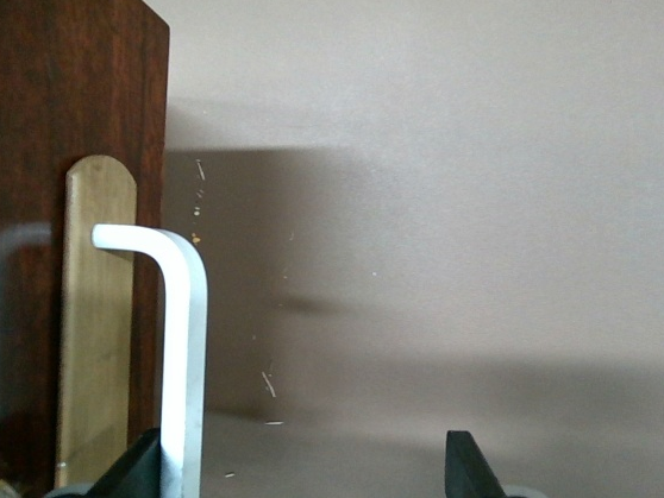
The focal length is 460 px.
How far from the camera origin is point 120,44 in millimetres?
172

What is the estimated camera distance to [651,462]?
235mm

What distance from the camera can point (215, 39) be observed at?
0.971 ft

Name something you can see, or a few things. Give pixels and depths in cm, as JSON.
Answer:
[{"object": "handle bar", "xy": [183, 370], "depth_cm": 13.6}, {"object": "brass plate", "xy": [96, 321], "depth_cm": 15.6}]

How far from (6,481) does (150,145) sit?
124 millimetres

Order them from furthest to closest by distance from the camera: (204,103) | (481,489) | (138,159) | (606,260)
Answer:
(204,103) > (606,260) > (138,159) > (481,489)

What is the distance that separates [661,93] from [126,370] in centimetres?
28.5

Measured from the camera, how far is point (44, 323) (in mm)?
141

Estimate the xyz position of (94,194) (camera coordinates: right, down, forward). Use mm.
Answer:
(-79, -18, 156)

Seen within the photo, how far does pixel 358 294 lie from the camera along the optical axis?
27.3cm

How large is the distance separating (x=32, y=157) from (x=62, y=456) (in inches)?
3.63

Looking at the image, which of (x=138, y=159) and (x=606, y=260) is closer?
(x=138, y=159)

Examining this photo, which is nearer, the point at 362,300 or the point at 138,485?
the point at 138,485

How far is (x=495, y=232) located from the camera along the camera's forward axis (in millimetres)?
256

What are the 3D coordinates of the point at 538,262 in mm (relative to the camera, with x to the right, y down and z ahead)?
(114, 7, 250)

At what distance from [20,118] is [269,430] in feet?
0.718

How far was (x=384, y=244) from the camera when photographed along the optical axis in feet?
0.886

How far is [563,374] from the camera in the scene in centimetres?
24.6
